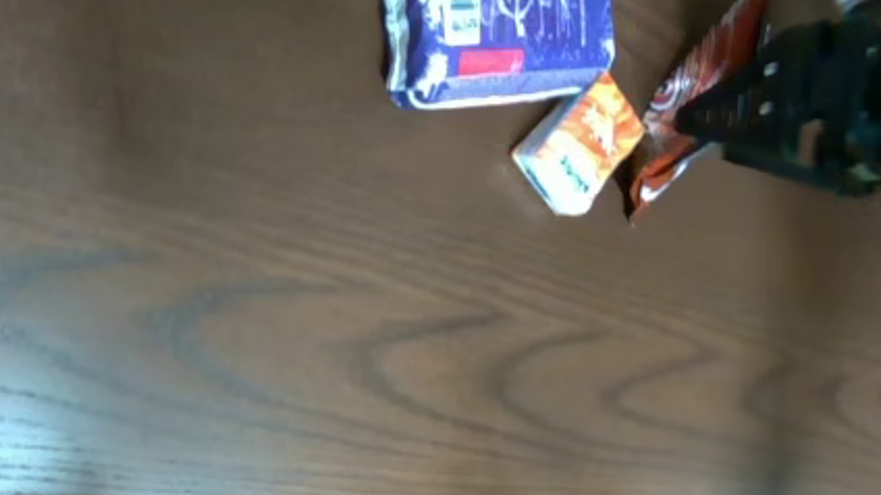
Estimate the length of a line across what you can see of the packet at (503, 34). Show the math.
Real span ≈ 12.4 cm
Opposite edges: (389, 34), (611, 34)
Span in the image = 611 − 389 = 222 px
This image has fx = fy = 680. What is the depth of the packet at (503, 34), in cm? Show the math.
Distance from the camera = focal length × real span ÷ span in the image = 680 × 12.4 ÷ 222 = 38.0 cm
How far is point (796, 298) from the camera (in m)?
0.553
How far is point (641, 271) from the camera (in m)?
0.480
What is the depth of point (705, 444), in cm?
52.8
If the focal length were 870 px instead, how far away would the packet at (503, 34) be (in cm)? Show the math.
Distance from the camera = focal length × real span ÷ span in the image = 870 × 12.4 ÷ 222 = 48.6 cm
